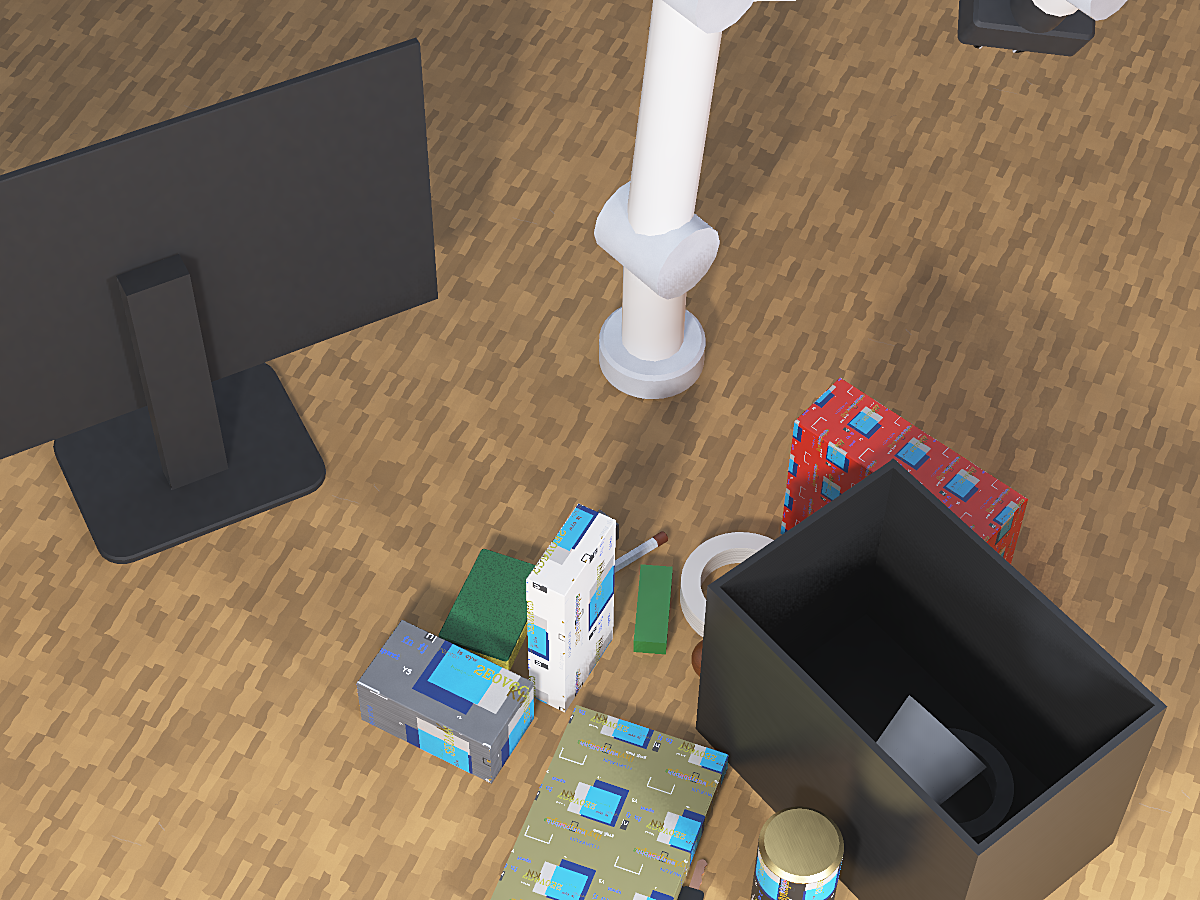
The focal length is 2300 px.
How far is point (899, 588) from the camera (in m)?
1.97
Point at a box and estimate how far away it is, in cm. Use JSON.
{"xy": [571, 606], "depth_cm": 186.7}
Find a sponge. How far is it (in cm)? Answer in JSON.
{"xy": [491, 609], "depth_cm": 201.3}
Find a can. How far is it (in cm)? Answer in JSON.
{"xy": [798, 856], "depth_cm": 176.5}
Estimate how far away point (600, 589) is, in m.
1.93
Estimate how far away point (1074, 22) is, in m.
2.20
